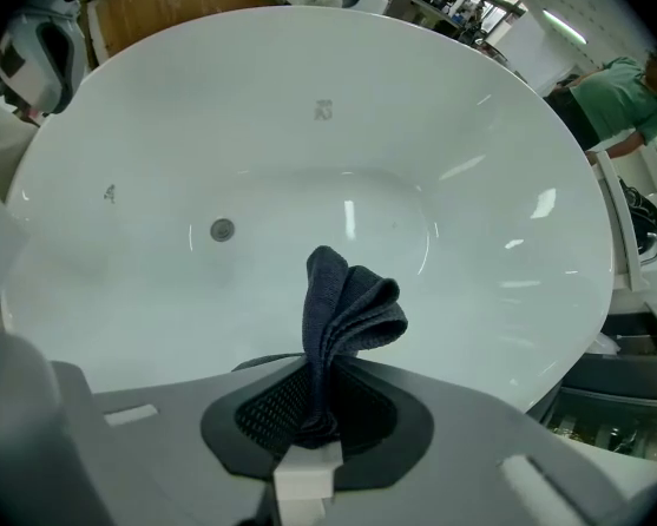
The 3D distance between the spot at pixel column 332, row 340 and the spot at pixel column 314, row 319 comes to 0.7 inches.
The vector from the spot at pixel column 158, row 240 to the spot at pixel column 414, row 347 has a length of 28.4 inches.
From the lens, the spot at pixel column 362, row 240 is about 21.3 inches away.
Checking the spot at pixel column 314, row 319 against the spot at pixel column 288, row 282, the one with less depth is the spot at pixel column 314, row 319.
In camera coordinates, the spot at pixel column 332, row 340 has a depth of 4.0 inches.
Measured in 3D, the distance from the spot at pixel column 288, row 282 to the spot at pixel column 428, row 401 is 17.2 inches.
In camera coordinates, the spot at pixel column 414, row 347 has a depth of 17.2 inches.
